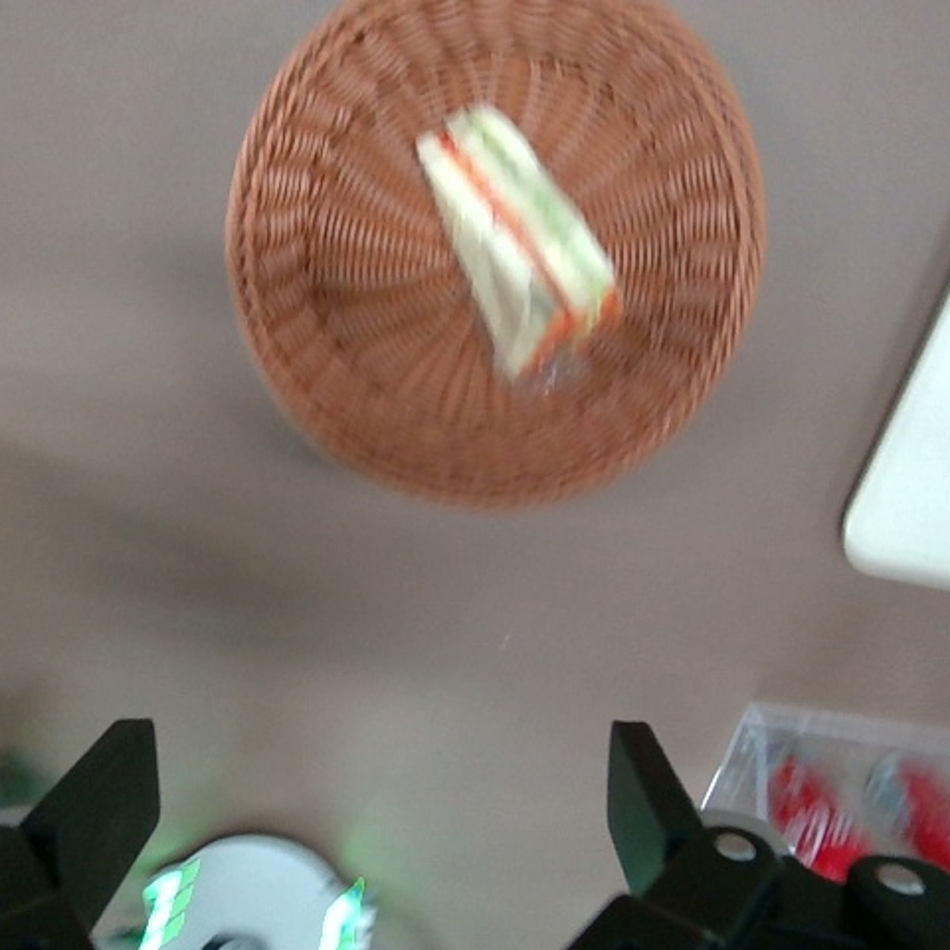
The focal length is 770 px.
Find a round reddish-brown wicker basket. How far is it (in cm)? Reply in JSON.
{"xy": [365, 331], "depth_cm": 48.1}
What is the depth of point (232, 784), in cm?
65.2
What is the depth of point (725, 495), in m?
0.534
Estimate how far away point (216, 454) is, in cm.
52.6
